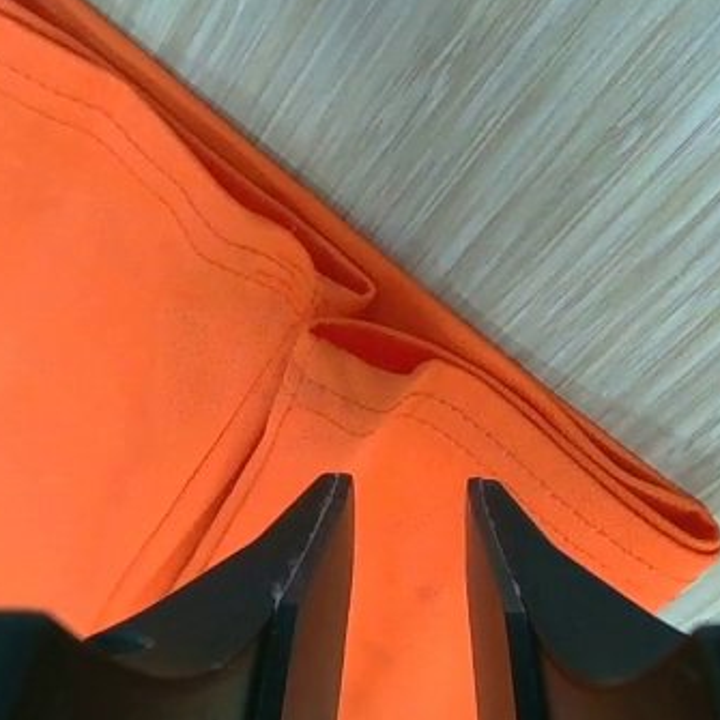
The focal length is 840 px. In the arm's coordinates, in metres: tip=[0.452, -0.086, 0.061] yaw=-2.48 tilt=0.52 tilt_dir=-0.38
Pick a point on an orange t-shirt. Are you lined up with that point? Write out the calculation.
Orange t-shirt: at (76, 340)
Spot straight below the gripper: (452, 411)
Gap right in the image ≈ -0.093 m
Gap up in the image ≈ 0.005 m
Image right, in the arm's axes = (cos(yaw), sin(yaw)) = (cos(-2.48), sin(-2.48)) = (-0.789, -0.614)
Image up, in the arm's axes = (-sin(yaw), cos(yaw)) = (0.614, -0.789)
Move = gap right × image right + gap up × image up = -0.093 × (-0.789, -0.614) + 0.005 × (0.614, -0.789) = (0.076, 0.053) m
Goal = tip + move = (0.452, -0.086) + (0.076, 0.053) = (0.528, -0.033) m
Length of the move = √(0.076² + 0.053²) = 0.093 m
Lined up (within 0.02 m)? 0.093 ≥ 0.02, so no
